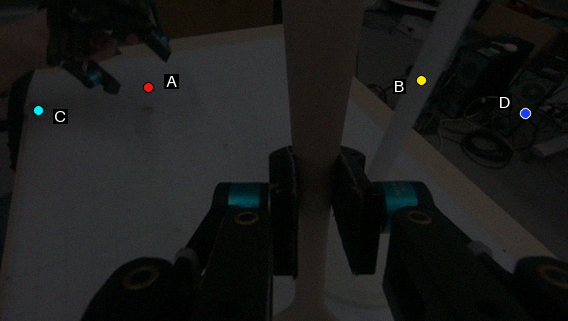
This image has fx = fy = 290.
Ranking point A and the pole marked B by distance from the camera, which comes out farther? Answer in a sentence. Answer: Checking point A against the pole marked B, the farther from the camera turns out to be point A.
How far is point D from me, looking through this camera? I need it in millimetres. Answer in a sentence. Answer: Seen from the camera, point D lies at a depth of 1356 mm.
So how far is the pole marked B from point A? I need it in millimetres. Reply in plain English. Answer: Straight-line distance, the pole marked B to point A: 467 mm.
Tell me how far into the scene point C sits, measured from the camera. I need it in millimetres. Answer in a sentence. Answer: From the lens, point C is about 459 mm away.
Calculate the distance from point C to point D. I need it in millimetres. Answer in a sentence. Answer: The distance separating point C and point D is roughly 1777 mm.
